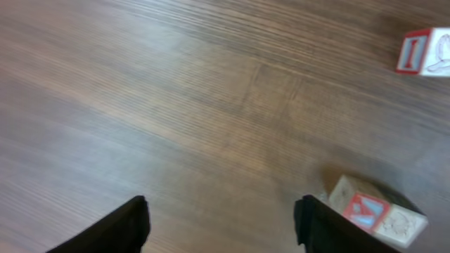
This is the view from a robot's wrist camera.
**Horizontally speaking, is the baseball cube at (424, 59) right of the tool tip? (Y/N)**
Y

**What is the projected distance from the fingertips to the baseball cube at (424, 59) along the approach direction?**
Roughly 8.4cm.

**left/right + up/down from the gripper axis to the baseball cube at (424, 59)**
Right by 13.3cm; up by 4.6cm.

